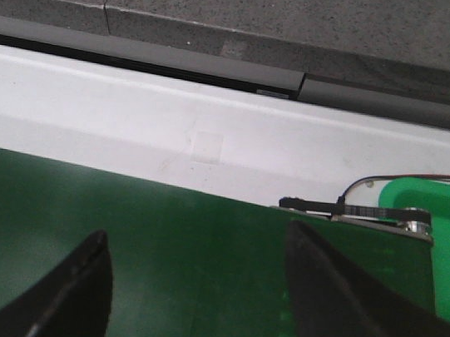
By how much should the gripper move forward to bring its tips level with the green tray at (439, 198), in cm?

23.0cm forward.

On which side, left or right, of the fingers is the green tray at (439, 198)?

Right, judging by the image.

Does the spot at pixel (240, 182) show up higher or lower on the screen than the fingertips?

In the picture, the spot at pixel (240, 182) appears higher than the fingertips.

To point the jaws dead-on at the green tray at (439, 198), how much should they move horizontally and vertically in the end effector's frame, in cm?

It's 22.0cm right and 10.4cm down in the gripper's frame.

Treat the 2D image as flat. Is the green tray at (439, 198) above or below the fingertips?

In the 2D image, the green tray at (439, 198) is above the fingertips.

